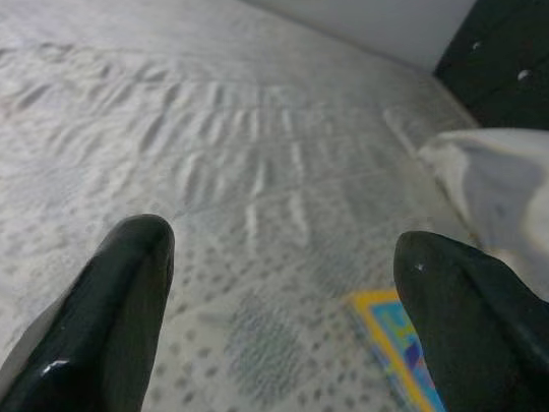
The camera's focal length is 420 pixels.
> Which of these two is further from the camera: the spot at column 75, row 308, the spot at column 279, row 339?
[A] the spot at column 279, row 339 [B] the spot at column 75, row 308
A
> How far back from the lens is the spot at column 292, row 291?
[A] 7.4 inches [B] 16.0 inches
B
> From the viewpoint of this shot, is the spot at column 318, row 239 under 38 inches away?
[A] Yes [B] No
A
